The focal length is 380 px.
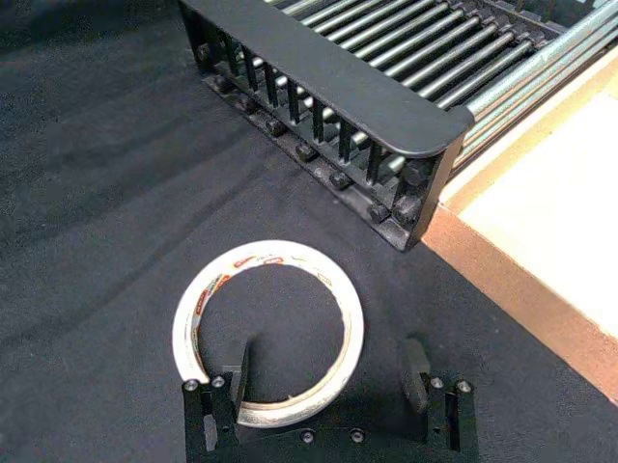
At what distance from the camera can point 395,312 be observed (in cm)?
19.6

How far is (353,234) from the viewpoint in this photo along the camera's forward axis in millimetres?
221

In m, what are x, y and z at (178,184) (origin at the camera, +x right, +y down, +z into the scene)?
(-0.087, -0.034, 0.247)

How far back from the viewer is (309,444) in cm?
11.5

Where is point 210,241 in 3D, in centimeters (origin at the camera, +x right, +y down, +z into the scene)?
(-5.9, 0.3, 22.3)

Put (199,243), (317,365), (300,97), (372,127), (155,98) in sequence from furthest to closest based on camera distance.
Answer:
1. (155,98)
2. (300,97)
3. (199,243)
4. (317,365)
5. (372,127)

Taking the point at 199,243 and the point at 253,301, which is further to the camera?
the point at 199,243

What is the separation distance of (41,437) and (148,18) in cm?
35.5

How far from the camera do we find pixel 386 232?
21.6 cm

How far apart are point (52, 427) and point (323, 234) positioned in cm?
16.1

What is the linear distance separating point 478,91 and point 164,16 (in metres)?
0.294

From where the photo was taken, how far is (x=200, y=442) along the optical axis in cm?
13.2

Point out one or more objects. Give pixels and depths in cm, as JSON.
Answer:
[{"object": "white tape", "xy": [275, 253], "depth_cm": 20.8}]

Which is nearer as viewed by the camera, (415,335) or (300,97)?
(415,335)

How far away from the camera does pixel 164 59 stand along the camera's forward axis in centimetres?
32.2

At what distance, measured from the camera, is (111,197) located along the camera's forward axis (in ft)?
0.800

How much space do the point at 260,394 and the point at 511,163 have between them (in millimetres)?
195

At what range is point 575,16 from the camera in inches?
11.19
